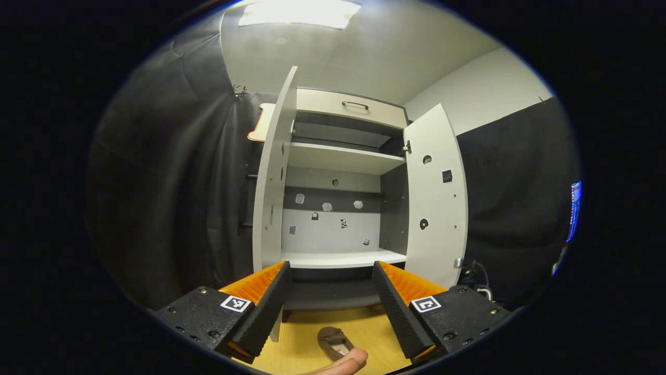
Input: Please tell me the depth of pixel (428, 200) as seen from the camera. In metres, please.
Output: 0.446 metres
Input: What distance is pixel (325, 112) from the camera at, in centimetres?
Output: 55.6 centimetres
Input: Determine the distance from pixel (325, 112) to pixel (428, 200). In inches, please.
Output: 19.5 inches
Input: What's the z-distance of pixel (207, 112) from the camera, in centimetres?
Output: 51.1 centimetres
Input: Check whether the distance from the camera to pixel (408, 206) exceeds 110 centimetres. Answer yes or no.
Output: no
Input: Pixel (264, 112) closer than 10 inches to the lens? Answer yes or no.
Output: no
